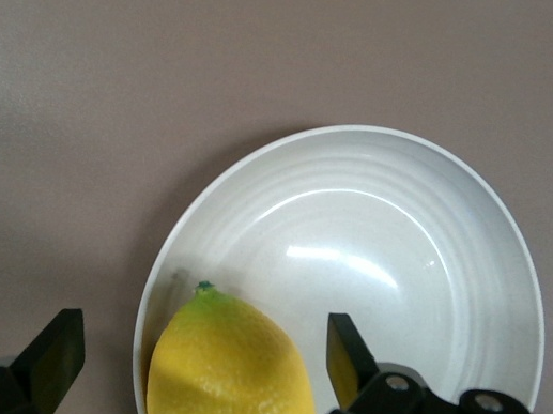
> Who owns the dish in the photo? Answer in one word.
Unknown
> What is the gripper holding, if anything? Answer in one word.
Nothing
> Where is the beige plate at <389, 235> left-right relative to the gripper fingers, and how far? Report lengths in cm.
right by 8.8cm
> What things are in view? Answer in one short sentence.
A yellow lemon, a white round dish and dark gripper fingers are in view over a brownish-grey surface.
